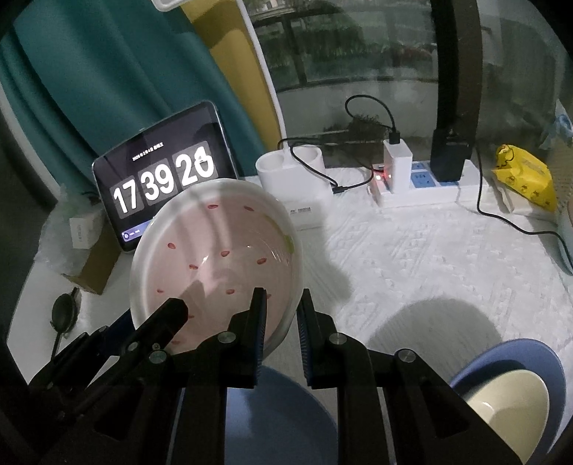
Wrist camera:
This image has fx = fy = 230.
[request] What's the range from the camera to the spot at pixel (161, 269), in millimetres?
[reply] Around 147mm
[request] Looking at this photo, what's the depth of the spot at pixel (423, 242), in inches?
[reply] Around 9.4in
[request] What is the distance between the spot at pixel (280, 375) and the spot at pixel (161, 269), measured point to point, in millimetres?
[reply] Around 121mm
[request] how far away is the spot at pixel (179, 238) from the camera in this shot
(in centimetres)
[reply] Around 15.5cm
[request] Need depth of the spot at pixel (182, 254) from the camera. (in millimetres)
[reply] Around 160mm
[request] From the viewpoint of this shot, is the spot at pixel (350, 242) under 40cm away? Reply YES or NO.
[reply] YES
